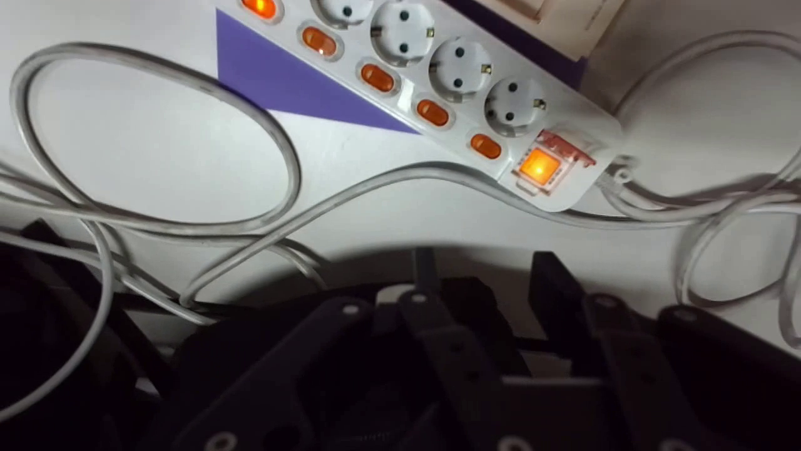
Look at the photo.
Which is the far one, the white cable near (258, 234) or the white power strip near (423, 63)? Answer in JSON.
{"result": "white cable"}

